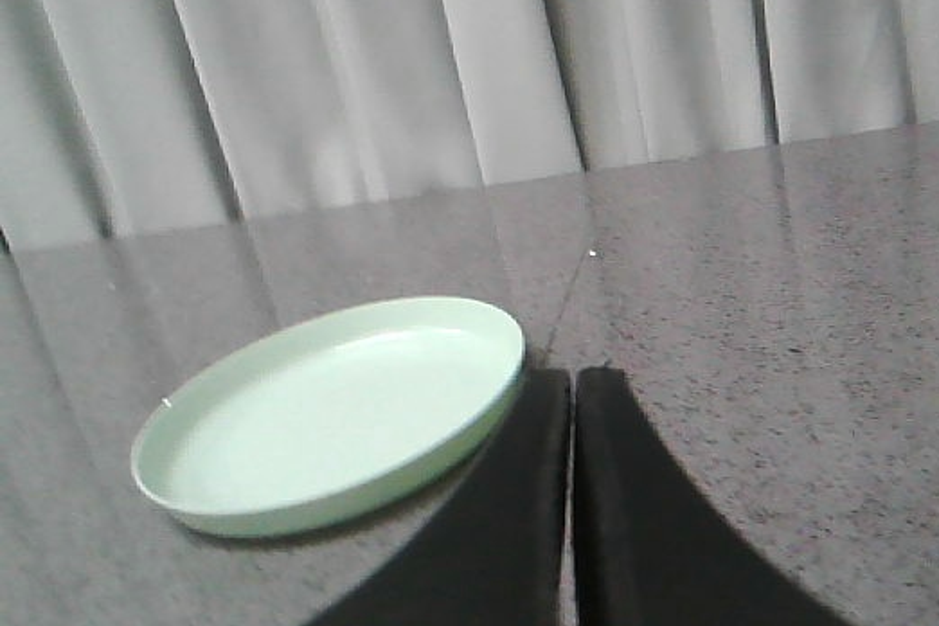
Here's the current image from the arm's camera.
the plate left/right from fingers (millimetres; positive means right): -117
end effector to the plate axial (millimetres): 279
